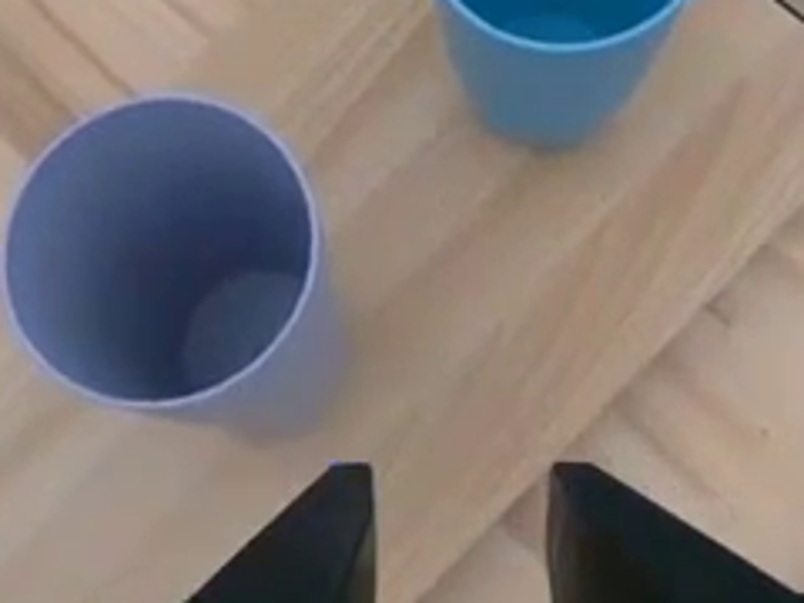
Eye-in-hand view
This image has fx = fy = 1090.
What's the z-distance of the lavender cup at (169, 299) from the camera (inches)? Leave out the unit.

14.1

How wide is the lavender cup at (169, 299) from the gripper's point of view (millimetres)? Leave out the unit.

80

